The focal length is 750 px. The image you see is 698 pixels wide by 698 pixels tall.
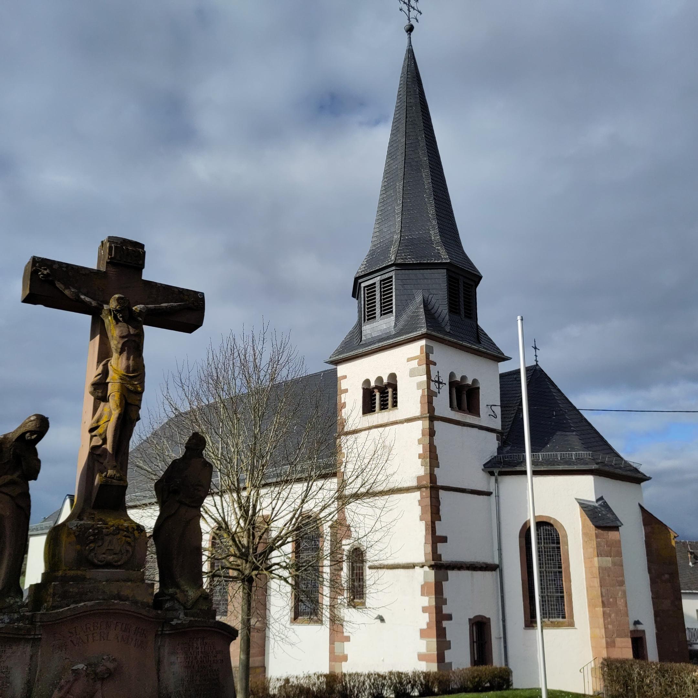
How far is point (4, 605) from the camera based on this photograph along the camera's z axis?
595cm

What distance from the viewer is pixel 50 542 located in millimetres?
6441

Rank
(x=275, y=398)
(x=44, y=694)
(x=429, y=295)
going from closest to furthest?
(x=44, y=694) → (x=275, y=398) → (x=429, y=295)

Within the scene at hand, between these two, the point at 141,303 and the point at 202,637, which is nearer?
the point at 202,637

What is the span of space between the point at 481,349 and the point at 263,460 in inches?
382

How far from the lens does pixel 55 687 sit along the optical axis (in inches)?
223

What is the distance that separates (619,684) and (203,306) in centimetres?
1659

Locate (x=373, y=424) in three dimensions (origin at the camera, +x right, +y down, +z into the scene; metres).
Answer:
(0.79, 2.41, 24.14)

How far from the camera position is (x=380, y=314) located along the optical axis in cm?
2577

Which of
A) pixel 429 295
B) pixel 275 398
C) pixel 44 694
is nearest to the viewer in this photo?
pixel 44 694

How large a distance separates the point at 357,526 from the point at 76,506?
16.7 metres

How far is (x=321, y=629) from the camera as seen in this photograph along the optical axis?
23.5m

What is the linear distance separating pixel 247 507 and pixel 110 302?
10.9 metres

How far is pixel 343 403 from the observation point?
25.6 meters

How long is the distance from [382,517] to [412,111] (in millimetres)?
15966

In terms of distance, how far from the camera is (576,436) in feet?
78.6

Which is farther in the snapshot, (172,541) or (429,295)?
(429,295)

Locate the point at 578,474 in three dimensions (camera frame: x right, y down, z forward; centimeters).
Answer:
(702, 384, 2300)

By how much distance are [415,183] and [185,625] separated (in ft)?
76.6

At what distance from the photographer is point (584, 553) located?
871 inches

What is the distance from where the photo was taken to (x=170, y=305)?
7812mm

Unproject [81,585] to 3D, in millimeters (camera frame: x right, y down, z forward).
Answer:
(-2186, 1927, 6148)

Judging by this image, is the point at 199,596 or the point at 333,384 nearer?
the point at 199,596
